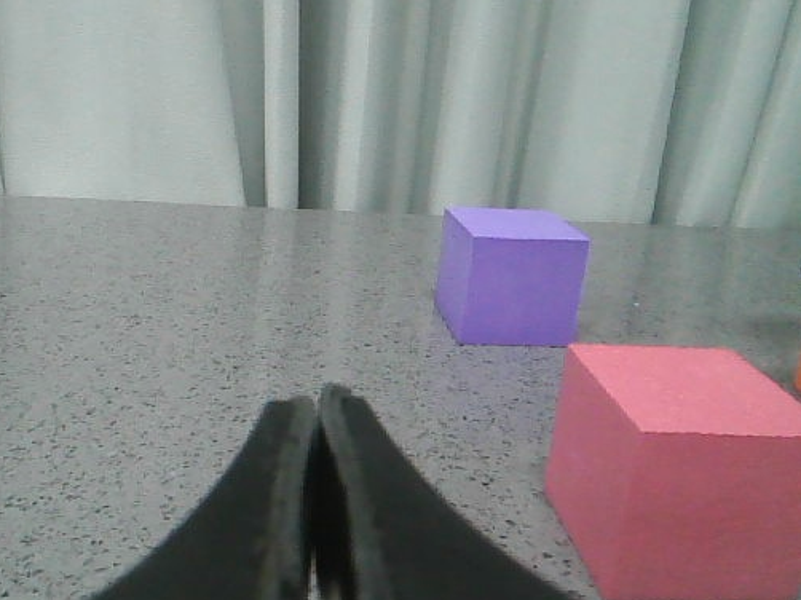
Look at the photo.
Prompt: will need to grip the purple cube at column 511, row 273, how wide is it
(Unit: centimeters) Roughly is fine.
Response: 8 centimeters

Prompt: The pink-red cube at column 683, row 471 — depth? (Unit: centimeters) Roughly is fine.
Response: 22 centimeters

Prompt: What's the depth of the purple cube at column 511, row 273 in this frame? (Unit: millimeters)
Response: 401 millimeters

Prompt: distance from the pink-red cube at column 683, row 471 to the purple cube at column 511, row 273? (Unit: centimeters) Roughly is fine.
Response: 19 centimeters

